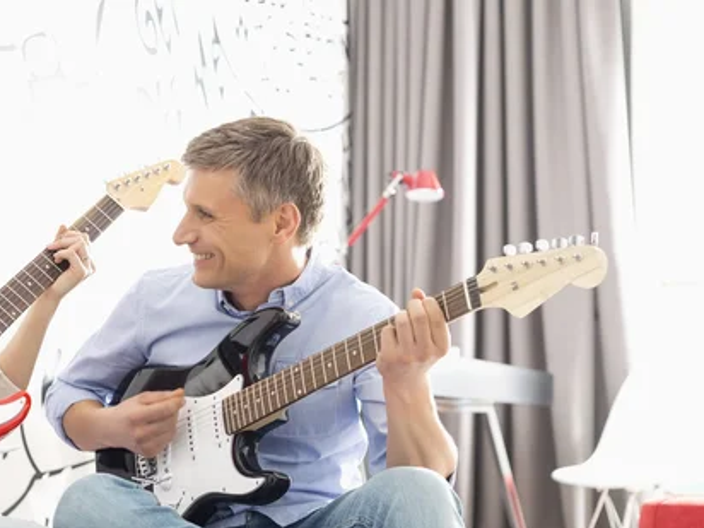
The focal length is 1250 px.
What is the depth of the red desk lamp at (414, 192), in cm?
308.8
